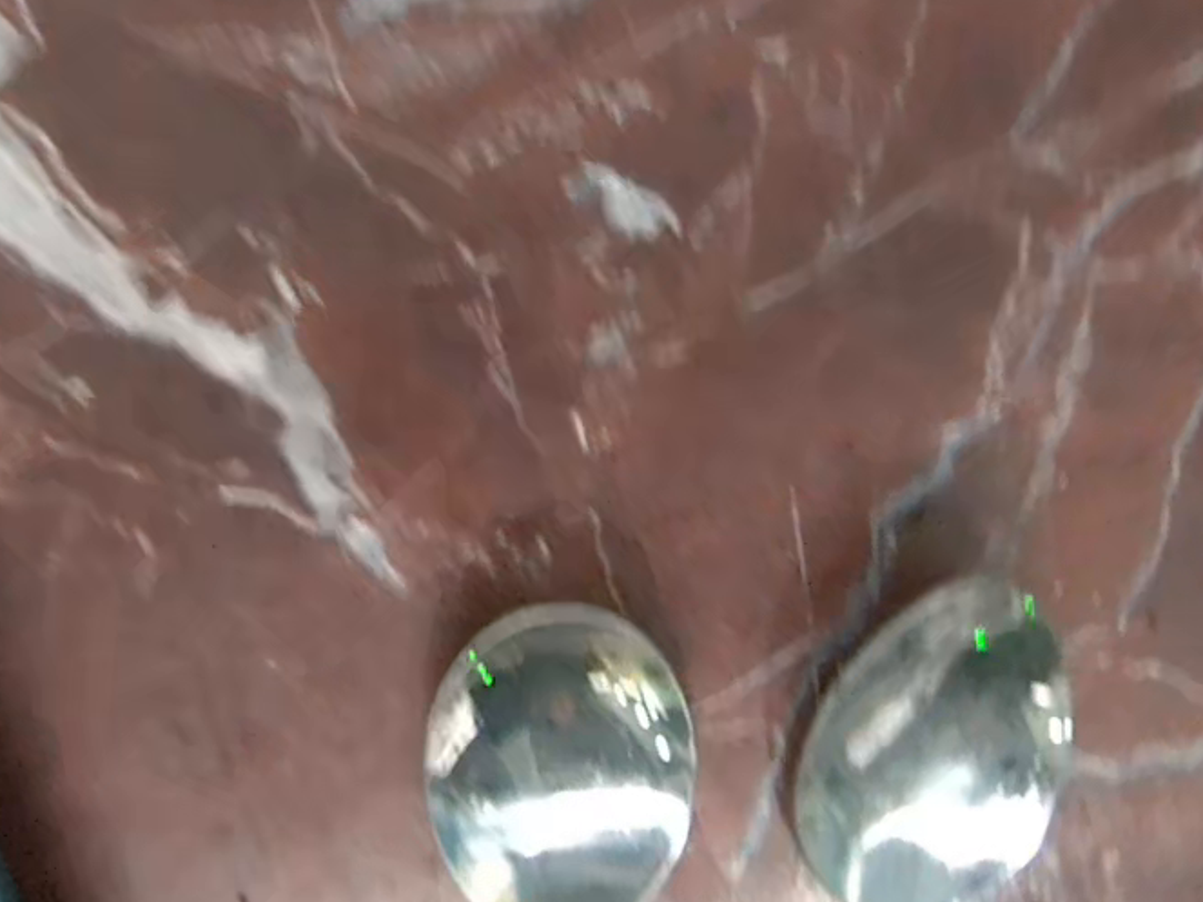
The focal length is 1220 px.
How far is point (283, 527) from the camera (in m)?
0.17
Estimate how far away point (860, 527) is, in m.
0.18
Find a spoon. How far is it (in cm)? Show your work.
Pixel: (928, 786)
Edge pixels: (793, 816), (989, 898)
Apparent size = sqrt((989 - 793)^2 + (898 - 816)^2) = 212 px
Actual size: about 2.9 cm
Distance from the camera = focal length * actual size / apparent size = 1220 * 2.9 / 212 = 16.7 cm
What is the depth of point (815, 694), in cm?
17.8
